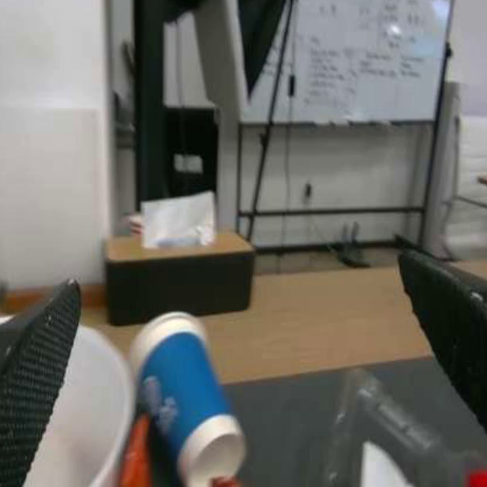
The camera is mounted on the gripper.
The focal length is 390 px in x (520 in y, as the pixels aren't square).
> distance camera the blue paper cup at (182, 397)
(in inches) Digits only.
12.8
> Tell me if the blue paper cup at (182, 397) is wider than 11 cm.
no
